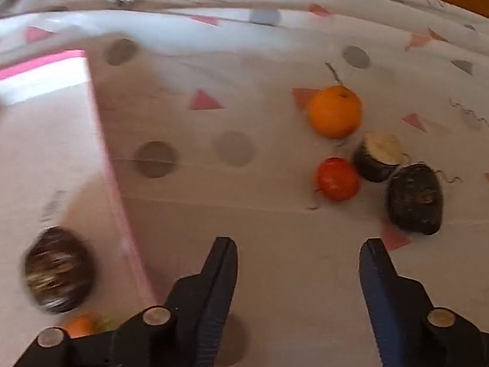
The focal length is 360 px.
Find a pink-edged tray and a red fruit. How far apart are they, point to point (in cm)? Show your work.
Pink-edged tray: pixel (22, 130), depth ≈ 20.5 cm
Red fruit: pixel (337, 178), depth ≈ 23.0 cm
Offset across the image ≈ 22.3 cm
Depth offset = 23.0 - 20.5 = 2.5 cm
Straight-line distance = √(offset across the image² + depth offset²) = √(22.3² + 2.5²) = 22.4 cm
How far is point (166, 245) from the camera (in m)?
0.191
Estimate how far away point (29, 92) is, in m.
0.220
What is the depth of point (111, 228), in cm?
18.4
